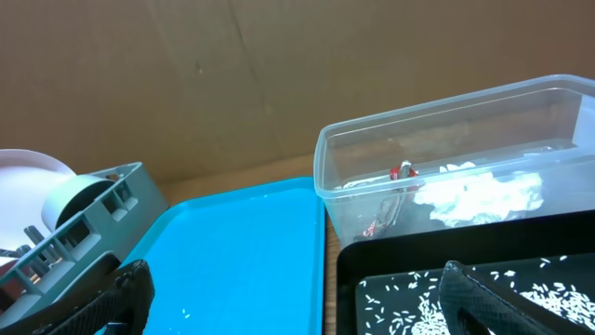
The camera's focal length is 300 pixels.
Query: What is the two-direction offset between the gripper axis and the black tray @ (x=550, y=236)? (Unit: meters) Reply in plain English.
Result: To center the black tray @ (x=550, y=236) on the tool axis, the gripper moves 0.225 meters right and 0.095 meters down.
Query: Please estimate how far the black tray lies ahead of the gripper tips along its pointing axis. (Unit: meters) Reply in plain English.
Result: The approach depth from the fingertips to the black tray is about 0.144 meters.
